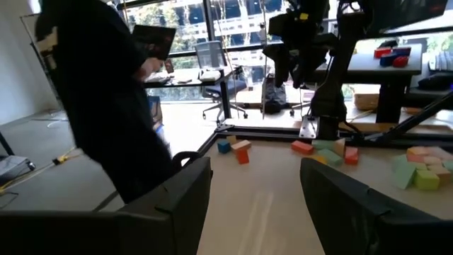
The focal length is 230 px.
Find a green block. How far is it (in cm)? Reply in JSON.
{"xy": [427, 181], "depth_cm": 46.6}
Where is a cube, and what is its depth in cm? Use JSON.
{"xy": [299, 146], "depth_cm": 66.8}
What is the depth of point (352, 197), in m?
0.07
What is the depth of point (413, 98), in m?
0.80
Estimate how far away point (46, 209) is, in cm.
201.3
